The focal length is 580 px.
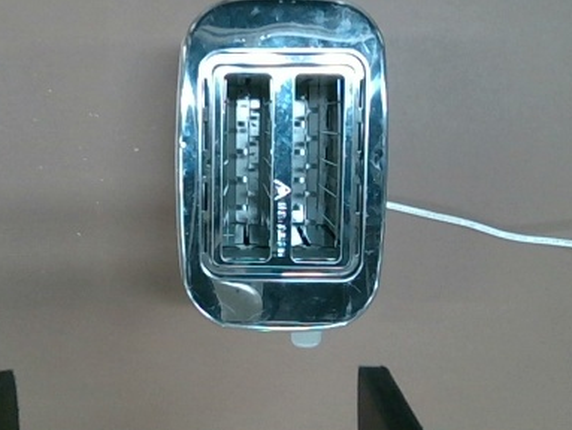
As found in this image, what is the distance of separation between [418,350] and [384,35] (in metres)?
0.33

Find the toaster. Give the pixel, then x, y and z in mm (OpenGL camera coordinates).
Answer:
(284, 182), at (-2, 24, -424)

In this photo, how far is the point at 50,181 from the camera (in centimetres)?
58.8

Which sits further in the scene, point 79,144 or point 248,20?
point 79,144

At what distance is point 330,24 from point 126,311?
14.86 inches

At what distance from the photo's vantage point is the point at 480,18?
23.45 inches

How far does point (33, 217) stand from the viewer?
23.35 inches

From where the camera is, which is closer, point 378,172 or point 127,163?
point 378,172

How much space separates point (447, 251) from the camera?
2.071 ft

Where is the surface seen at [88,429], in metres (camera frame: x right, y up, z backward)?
(-0.218, -0.235, -0.634)

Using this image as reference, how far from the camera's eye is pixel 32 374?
2.033 ft

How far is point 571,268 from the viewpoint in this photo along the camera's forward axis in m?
0.64

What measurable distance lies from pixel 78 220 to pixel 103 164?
0.07 metres

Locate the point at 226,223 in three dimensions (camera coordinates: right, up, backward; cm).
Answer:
(-5.1, -0.6, -48.4)

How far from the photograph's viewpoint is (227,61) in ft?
1.33

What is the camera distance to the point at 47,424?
0.63m

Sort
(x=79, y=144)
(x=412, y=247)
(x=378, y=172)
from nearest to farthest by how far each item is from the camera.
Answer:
(x=378, y=172), (x=79, y=144), (x=412, y=247)

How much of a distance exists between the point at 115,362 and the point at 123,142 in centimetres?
23.8
